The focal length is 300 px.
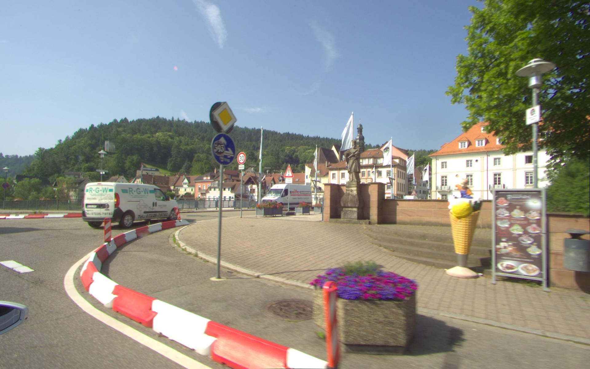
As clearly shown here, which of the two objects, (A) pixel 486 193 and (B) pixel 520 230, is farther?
(A) pixel 486 193

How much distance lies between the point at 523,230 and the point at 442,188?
6013cm

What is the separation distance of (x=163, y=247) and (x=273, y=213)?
878cm

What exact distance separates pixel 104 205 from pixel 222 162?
28.6ft

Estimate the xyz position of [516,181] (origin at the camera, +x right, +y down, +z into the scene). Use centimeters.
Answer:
(3795, -146, 5186)

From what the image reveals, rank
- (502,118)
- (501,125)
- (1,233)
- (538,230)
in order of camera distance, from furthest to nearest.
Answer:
(1,233), (501,125), (502,118), (538,230)

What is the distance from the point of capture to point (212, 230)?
11.1m

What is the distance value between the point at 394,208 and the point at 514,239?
6533mm

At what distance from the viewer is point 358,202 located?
488 inches

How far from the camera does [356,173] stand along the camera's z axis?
12786 millimetres

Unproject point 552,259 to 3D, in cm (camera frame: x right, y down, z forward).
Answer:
(468, 122, 550)

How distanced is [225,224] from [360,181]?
6018mm

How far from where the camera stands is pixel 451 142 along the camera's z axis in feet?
204

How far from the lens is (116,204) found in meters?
11.9

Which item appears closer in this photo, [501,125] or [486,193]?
[501,125]

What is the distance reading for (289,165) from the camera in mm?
20654

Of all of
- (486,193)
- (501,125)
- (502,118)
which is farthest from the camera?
(486,193)

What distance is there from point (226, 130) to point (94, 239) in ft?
22.2

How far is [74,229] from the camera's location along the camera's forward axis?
456 inches

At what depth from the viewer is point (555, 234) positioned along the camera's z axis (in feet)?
17.6

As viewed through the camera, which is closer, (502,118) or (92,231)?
(502,118)

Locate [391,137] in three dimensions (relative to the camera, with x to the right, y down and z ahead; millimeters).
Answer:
(12051, -6323, 37665)

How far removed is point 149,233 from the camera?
10.8 metres
